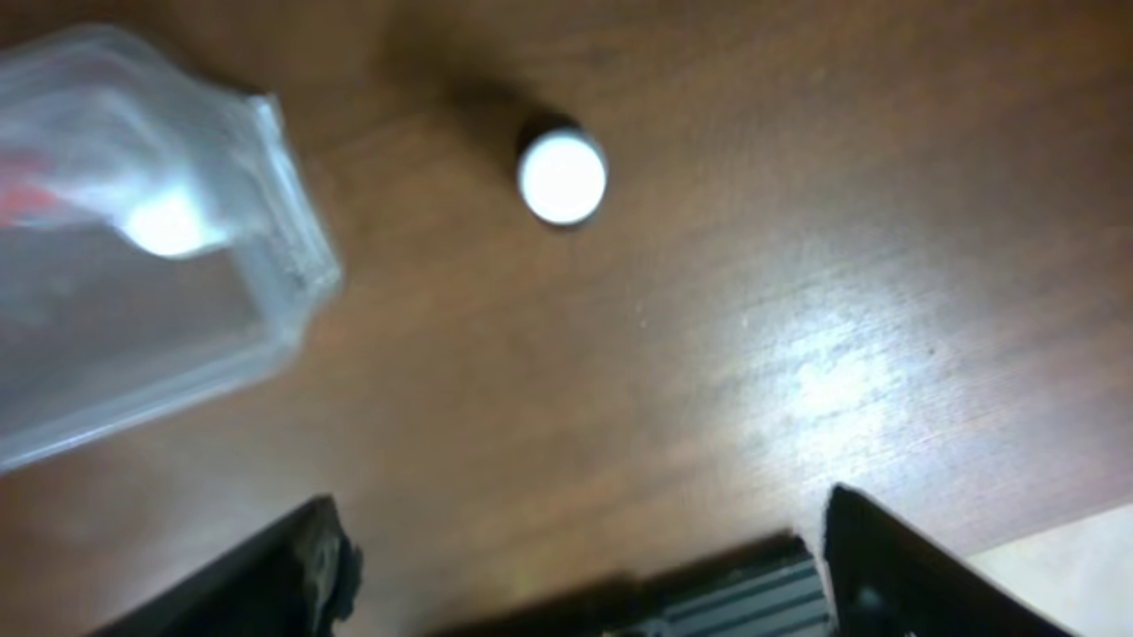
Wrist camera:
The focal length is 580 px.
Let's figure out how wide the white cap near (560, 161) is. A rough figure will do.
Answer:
1 in
